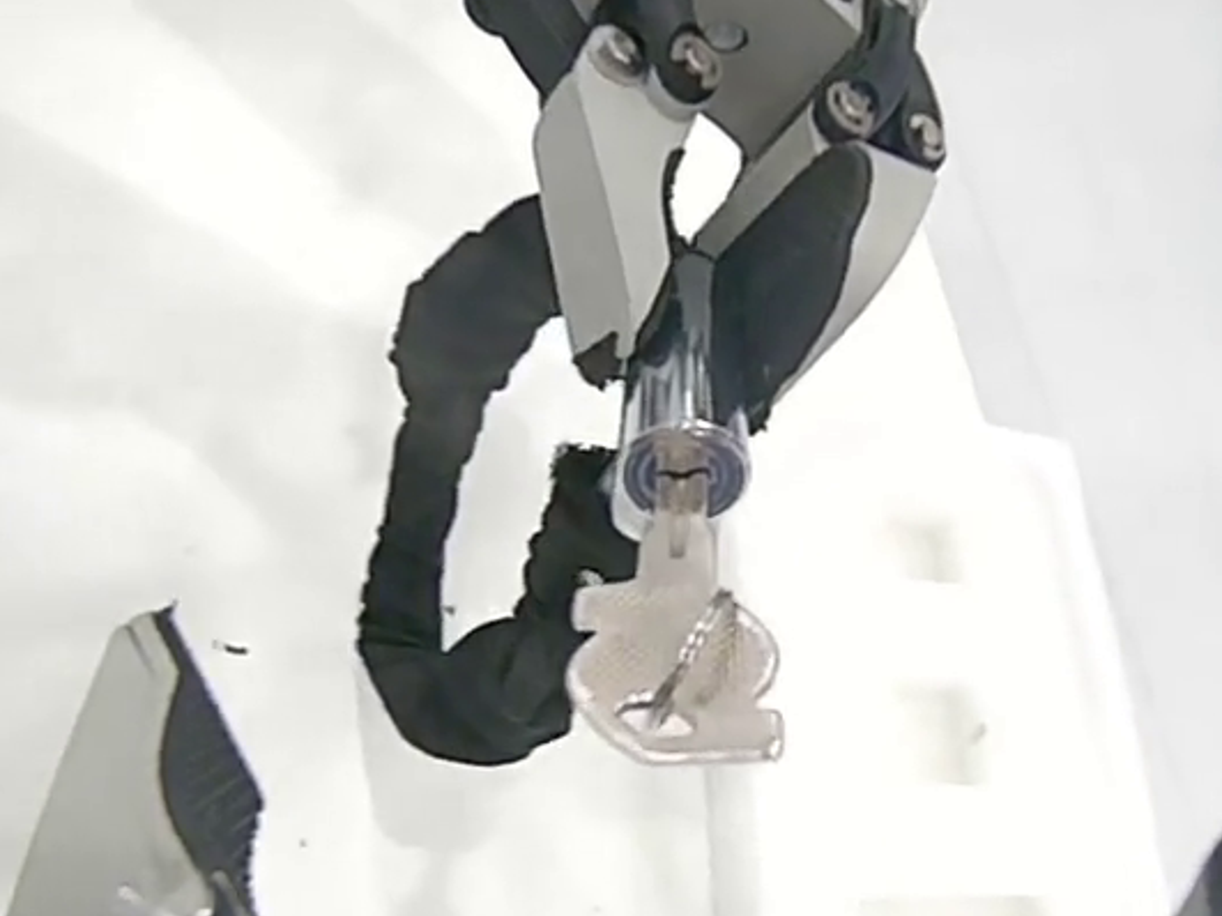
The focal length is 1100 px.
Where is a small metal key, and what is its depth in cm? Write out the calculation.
Pixel: (670, 666)
Endpoints: (659, 500), (677, 761)
Size in the image = sqrt((677 - 659)^2 + (761 - 500)^2) = 262 px
Real size: about 3.7 cm
Distance from the camera = focal length * real size / size in the image = 1100 * 3.7 / 262 = 15.5 cm
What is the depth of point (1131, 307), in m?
1.694
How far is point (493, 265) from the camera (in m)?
0.229
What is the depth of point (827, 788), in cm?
45.8
